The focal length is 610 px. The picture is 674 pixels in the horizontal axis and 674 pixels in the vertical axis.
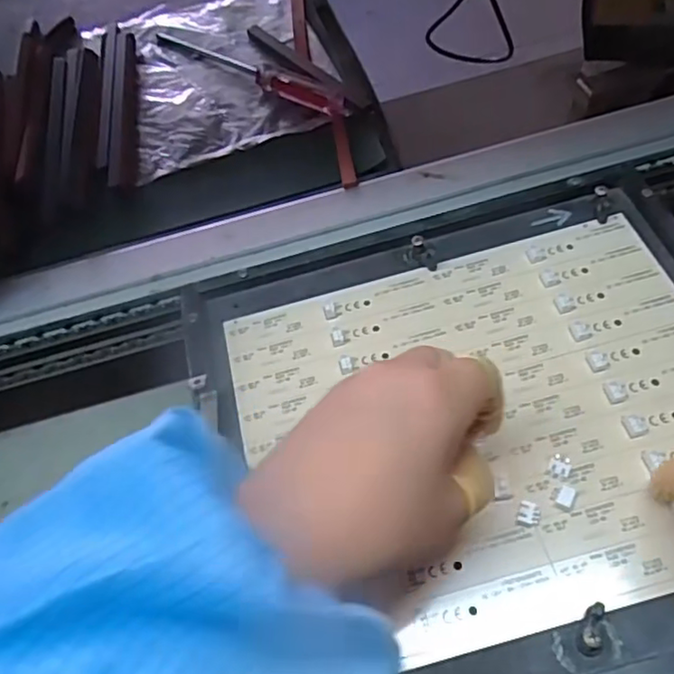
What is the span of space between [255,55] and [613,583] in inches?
18.81

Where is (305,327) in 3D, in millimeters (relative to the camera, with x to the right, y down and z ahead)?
(-19, -6, 373)

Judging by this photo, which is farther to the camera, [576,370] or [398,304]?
[398,304]

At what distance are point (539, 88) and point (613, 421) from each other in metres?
0.433

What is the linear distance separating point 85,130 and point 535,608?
1.490 ft

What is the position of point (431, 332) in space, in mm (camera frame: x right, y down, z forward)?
(55, -2, 359)

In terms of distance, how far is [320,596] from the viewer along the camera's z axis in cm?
16.9

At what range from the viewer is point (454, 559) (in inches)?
11.40

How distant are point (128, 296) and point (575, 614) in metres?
0.312

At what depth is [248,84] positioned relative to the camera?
1.673ft

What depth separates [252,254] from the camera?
40.1cm

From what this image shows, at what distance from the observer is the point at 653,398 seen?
1.045ft

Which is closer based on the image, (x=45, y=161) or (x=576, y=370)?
(x=576, y=370)

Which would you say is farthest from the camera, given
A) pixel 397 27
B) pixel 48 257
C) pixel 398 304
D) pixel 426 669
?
pixel 397 27

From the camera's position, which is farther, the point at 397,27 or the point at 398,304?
the point at 397,27

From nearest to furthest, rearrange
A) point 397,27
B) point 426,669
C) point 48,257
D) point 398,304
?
point 426,669 → point 398,304 → point 48,257 → point 397,27

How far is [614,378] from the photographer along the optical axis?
327mm

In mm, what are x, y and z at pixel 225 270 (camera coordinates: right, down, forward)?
(-72, -43, 392)

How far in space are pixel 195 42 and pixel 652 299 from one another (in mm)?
441

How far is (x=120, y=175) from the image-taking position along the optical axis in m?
0.455

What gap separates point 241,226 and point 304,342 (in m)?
0.105

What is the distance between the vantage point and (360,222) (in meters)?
0.403

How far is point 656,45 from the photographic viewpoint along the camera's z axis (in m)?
0.528
